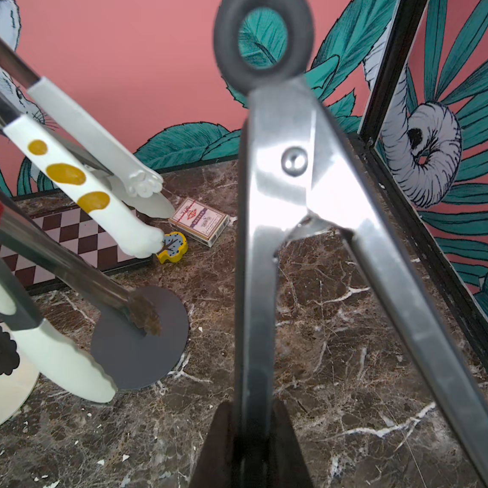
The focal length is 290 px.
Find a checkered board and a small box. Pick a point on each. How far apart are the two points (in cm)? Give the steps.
Checkered board: pixel (68, 224), depth ≈ 49.7 cm
Small box: pixel (201, 222), depth ≈ 50.0 cm
Gap in the image plane ≈ 23.1 cm
Depth gap = 50.0 - 49.7 = 0.3 cm
Total distance = √(gap in the image plane² + depth gap²) = √(23.1² + 0.3²) = 23.1 cm
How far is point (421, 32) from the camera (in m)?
0.490
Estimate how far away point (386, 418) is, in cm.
35.3
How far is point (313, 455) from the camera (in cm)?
33.7
